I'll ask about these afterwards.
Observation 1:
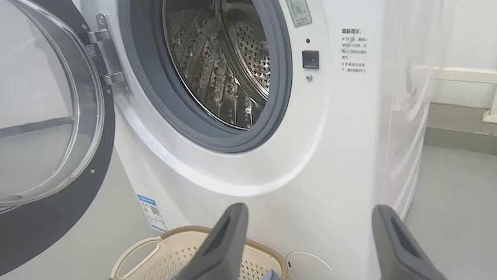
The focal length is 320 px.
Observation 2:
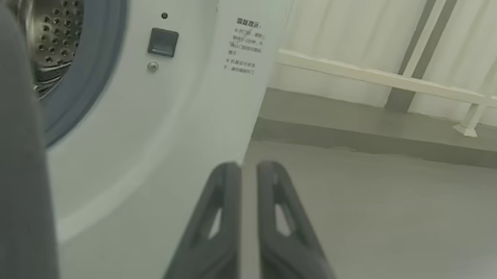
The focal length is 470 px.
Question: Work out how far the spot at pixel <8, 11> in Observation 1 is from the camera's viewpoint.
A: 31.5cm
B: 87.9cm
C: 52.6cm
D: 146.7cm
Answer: C

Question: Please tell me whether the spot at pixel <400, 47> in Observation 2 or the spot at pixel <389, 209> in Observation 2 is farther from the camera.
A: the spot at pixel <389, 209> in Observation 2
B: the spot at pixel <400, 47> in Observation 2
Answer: B

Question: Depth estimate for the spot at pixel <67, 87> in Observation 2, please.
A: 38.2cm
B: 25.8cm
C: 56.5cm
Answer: A

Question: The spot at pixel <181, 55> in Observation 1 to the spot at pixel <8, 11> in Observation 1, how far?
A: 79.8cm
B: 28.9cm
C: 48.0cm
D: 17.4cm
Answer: B

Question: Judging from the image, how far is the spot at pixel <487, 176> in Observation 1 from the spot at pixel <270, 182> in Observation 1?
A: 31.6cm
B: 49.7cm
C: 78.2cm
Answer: C

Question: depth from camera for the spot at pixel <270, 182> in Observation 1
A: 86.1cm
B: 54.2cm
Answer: B

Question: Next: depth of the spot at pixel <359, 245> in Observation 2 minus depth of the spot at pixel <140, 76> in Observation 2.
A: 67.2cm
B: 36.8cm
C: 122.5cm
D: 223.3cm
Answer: A

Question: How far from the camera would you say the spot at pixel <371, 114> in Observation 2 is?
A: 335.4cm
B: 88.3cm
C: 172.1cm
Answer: C

